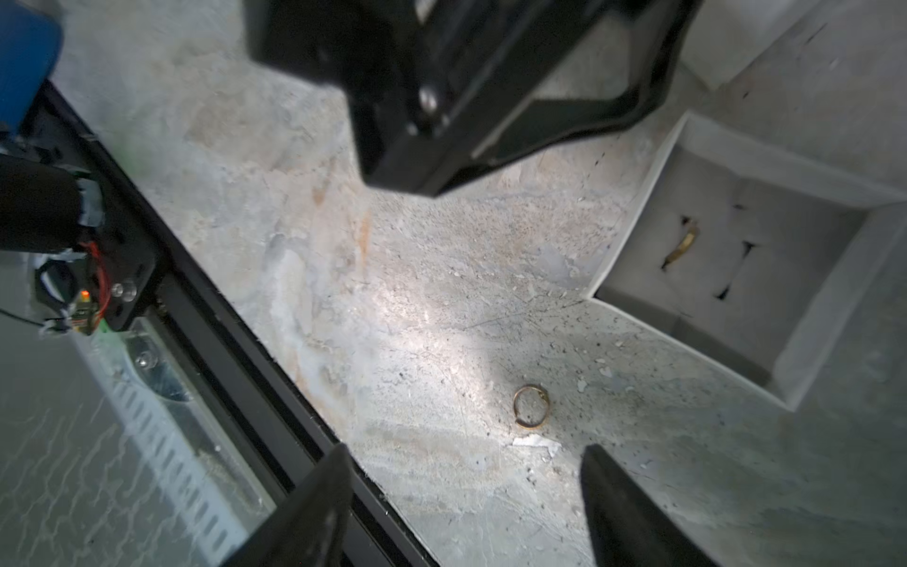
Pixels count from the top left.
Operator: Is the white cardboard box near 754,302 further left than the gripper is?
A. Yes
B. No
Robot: B
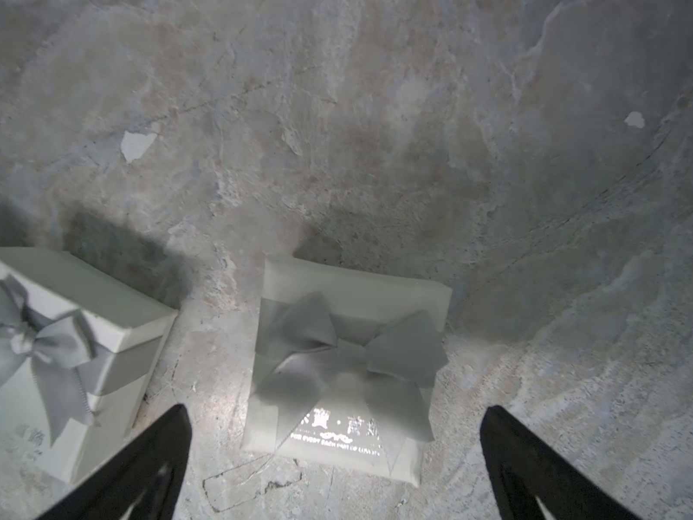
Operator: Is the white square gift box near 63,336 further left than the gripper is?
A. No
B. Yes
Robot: B
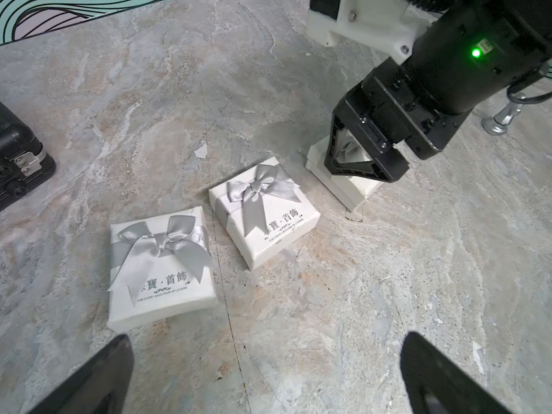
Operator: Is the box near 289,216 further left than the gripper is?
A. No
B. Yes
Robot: A
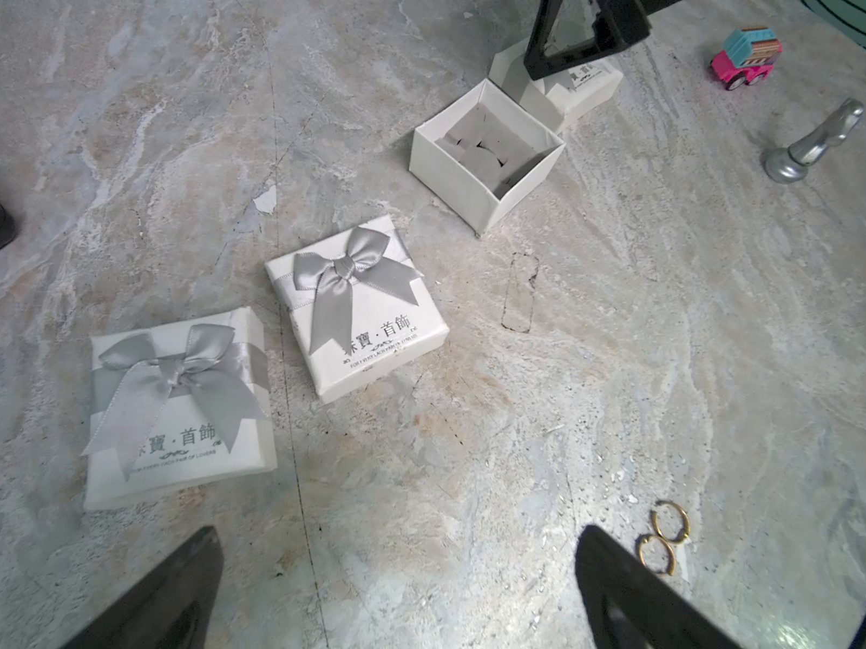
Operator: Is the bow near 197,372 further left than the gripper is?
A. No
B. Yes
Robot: B
